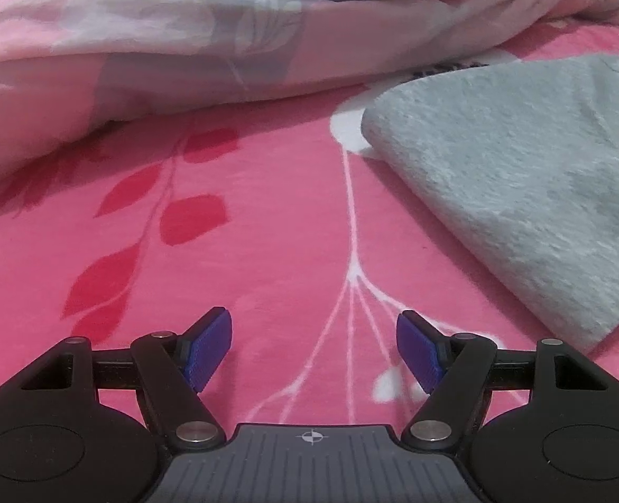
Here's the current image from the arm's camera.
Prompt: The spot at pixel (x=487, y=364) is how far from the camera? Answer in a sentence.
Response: The camera's distance to the spot at pixel (x=487, y=364) comes out to 86 mm.

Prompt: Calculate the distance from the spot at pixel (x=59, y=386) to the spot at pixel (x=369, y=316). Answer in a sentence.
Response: distance from the spot at pixel (x=59, y=386) to the spot at pixel (x=369, y=316) is roughly 150 mm

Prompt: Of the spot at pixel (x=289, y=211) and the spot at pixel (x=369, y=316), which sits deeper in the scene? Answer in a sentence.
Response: Comparing the spot at pixel (x=289, y=211) with the spot at pixel (x=369, y=316), the object at greater depth is the spot at pixel (x=289, y=211).

